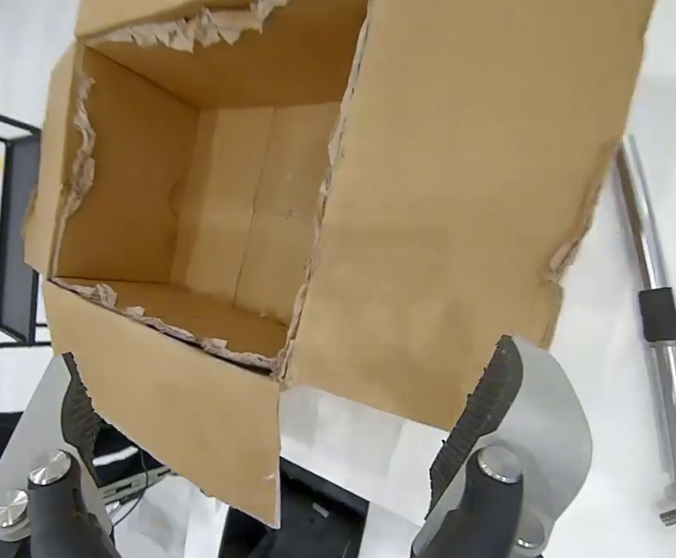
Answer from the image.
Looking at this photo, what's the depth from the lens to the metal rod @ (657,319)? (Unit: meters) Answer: About 0.275 m
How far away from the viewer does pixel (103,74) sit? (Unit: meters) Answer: About 0.394 m
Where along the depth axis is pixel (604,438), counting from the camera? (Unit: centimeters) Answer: About 29.5 cm
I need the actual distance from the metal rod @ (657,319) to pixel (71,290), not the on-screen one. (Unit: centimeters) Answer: About 47.2 cm
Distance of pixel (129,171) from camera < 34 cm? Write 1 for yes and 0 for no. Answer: 0
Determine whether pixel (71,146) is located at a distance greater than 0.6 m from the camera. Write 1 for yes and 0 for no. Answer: 0
